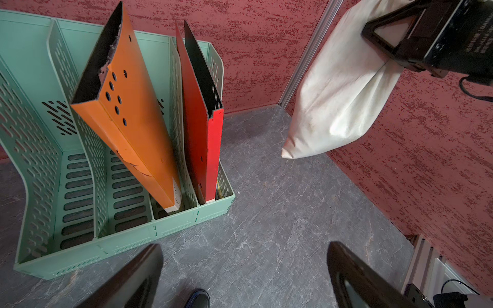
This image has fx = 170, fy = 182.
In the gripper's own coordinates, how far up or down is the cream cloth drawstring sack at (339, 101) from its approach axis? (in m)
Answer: 0.037 m up
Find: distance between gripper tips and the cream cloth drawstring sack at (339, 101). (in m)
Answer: ~0.236 m
